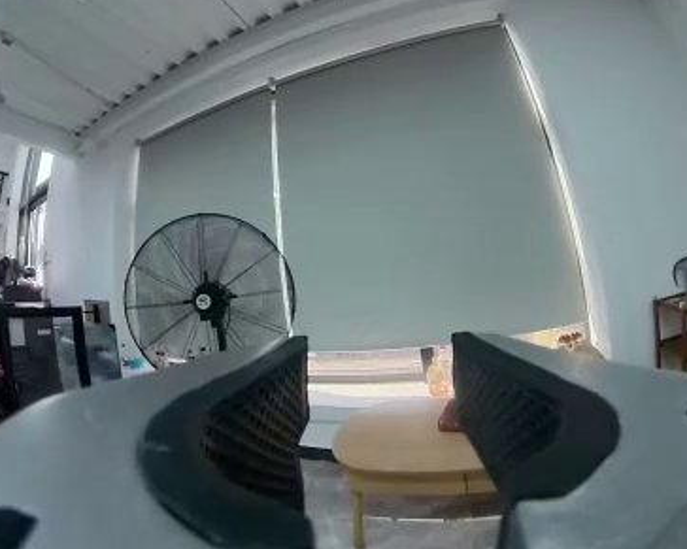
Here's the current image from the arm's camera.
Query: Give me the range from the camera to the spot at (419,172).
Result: Roughly 1.52 metres.
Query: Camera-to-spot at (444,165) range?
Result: It's about 1.46 metres away.
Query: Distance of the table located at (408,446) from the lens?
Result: About 1.03 metres.
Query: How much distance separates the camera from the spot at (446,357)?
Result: The depth is 1.49 metres.
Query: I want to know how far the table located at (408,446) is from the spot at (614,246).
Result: About 1.27 metres apart.
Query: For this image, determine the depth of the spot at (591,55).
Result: Around 0.89 metres.
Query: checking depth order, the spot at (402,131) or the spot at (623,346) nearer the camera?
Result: Closer: the spot at (623,346)
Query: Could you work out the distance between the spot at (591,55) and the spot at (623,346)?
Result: About 1.58 metres, straight-line.
